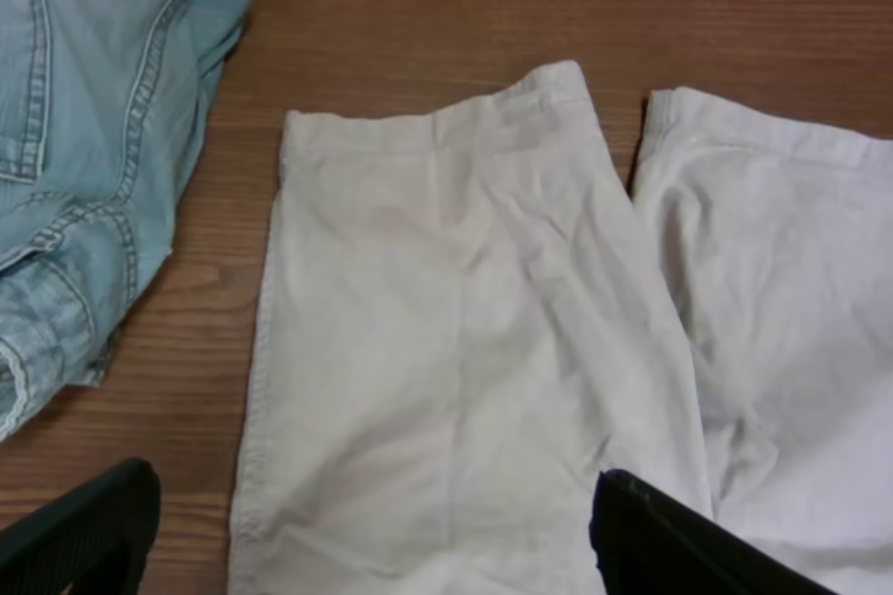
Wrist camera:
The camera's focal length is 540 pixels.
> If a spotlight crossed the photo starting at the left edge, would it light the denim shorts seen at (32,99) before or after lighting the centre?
Before.
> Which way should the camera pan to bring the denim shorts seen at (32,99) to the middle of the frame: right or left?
Left.
